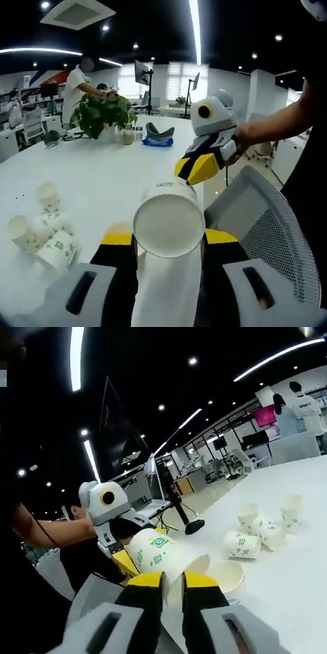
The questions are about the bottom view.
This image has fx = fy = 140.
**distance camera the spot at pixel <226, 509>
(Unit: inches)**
26 inches

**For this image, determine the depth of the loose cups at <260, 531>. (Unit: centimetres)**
29 centimetres

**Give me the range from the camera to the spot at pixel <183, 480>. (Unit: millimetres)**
5281 millimetres

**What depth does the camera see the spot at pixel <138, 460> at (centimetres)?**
609 centimetres

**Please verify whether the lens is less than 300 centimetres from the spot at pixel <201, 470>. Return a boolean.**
false

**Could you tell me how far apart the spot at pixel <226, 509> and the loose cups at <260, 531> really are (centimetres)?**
37 centimetres

